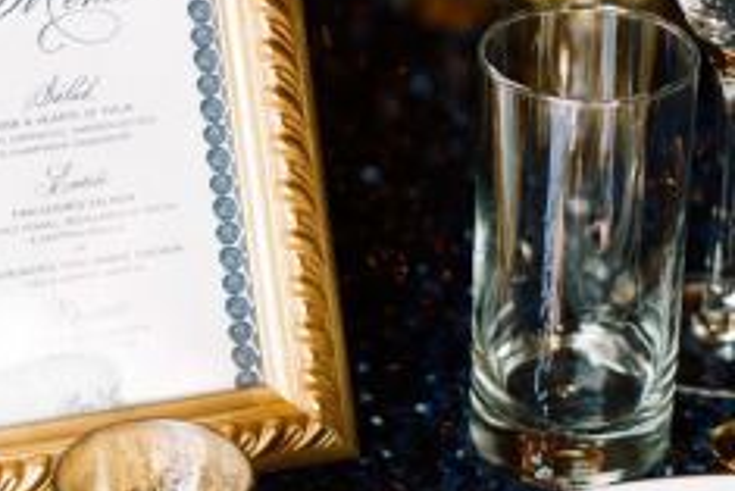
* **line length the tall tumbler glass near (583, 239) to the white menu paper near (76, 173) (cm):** 17
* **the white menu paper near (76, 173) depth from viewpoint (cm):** 102
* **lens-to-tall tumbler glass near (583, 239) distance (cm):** 105
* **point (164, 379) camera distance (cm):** 103
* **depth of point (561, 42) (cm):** 107
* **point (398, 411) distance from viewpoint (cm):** 109
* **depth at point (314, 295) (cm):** 103
